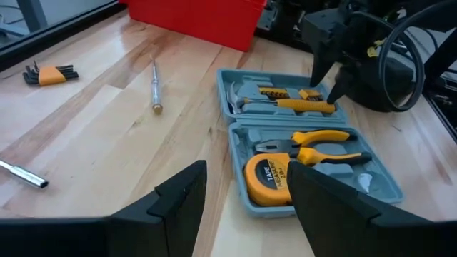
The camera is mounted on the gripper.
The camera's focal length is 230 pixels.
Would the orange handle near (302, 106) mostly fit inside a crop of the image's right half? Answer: yes
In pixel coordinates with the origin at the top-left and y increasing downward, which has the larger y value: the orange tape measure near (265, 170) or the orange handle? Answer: the orange tape measure
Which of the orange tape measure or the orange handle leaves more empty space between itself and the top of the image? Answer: the orange tape measure
